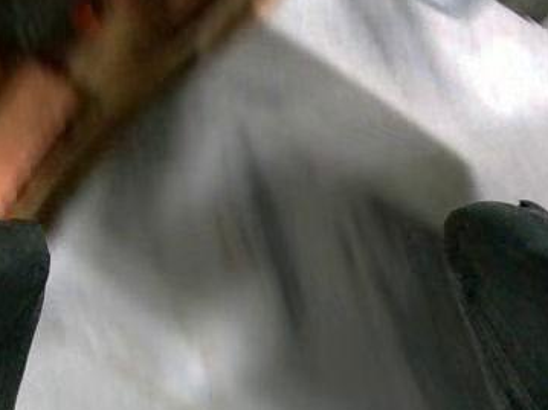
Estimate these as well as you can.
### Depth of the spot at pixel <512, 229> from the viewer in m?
0.088 metres

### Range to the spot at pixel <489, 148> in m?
0.743 metres

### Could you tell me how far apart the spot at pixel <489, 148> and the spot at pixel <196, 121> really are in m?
0.339 metres

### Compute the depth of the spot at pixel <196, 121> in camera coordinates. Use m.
0.709 metres

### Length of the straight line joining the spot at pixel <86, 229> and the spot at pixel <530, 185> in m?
0.499 metres

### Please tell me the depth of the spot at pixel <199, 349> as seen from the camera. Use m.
0.634 metres

